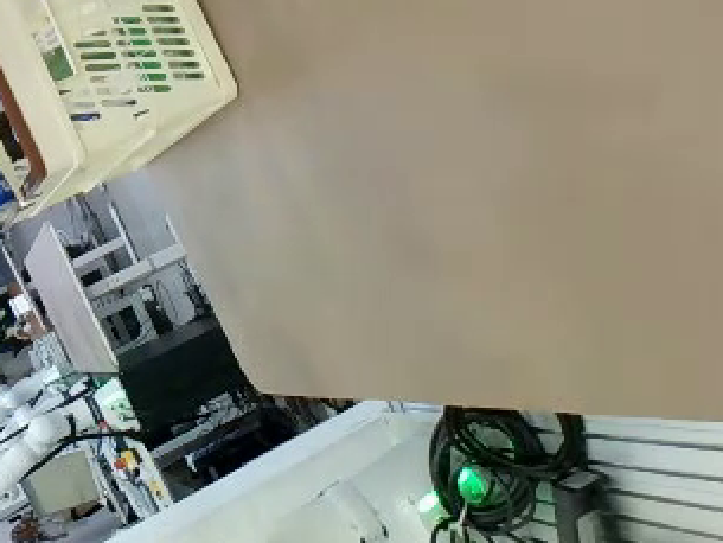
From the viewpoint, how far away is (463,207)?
568 millimetres

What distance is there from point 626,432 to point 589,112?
390mm

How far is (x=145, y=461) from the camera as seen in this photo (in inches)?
118.75

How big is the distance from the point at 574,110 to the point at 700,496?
1.291ft

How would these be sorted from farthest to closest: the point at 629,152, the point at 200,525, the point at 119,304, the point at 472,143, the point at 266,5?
the point at 119,304, the point at 200,525, the point at 266,5, the point at 472,143, the point at 629,152

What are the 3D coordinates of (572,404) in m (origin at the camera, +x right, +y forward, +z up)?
(0.140, 0.550, -0.084)

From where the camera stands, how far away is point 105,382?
303.9 centimetres

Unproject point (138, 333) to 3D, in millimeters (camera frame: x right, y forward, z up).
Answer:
(-905, 3418, -244)

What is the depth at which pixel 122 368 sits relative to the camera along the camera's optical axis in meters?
2.917

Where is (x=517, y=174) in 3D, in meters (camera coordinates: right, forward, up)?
(0.094, 0.512, 0.059)

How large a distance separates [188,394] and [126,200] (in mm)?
1242

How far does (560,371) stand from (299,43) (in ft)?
1.023

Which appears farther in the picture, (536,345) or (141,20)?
(141,20)

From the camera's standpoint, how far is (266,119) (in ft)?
2.475

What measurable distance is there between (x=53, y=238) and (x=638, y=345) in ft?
9.879

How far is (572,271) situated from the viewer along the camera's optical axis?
0.506m

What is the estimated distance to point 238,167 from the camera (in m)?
0.851

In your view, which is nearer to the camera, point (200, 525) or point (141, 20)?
point (141, 20)

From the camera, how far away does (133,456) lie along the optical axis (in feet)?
10.277

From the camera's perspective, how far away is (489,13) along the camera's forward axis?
1.548ft

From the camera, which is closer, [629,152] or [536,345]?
[629,152]

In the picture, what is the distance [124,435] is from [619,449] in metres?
2.608

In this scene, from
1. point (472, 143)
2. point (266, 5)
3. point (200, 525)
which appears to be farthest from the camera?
point (200, 525)
